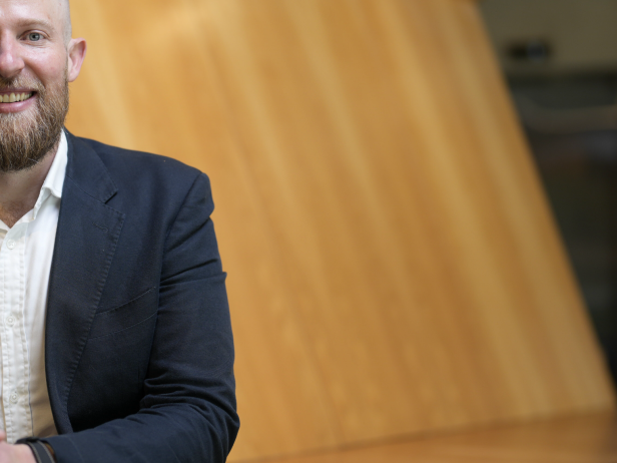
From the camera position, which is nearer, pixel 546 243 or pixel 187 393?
pixel 187 393

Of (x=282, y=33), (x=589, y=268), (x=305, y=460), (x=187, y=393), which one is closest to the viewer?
(x=187, y=393)

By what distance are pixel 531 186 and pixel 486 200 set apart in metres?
0.47

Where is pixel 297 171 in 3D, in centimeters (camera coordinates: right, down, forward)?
(-3, -18, 325)

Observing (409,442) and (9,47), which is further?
(409,442)

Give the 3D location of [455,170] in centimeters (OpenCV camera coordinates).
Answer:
(55, -23, 415)

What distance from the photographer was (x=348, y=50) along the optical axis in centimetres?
372

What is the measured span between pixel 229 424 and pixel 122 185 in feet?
1.45

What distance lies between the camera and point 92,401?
1.71 m

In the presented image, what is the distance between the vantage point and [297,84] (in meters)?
3.38

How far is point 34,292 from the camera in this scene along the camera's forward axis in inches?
68.7

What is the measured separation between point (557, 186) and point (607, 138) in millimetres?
359

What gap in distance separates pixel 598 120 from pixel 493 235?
188 cm

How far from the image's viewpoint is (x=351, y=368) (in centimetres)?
322

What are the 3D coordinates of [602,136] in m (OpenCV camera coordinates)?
(1.52, -0.49, 5.84)

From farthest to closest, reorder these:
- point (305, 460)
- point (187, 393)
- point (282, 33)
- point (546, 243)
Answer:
1. point (546, 243)
2. point (282, 33)
3. point (305, 460)
4. point (187, 393)

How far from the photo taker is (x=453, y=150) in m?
4.19

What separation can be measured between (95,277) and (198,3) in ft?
4.82

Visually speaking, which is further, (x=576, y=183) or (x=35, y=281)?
(x=576, y=183)

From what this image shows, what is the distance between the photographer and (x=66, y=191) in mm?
1762

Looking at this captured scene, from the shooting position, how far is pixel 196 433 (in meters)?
1.61

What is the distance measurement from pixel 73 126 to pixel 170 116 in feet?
1.27

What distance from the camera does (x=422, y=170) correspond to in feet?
13.0
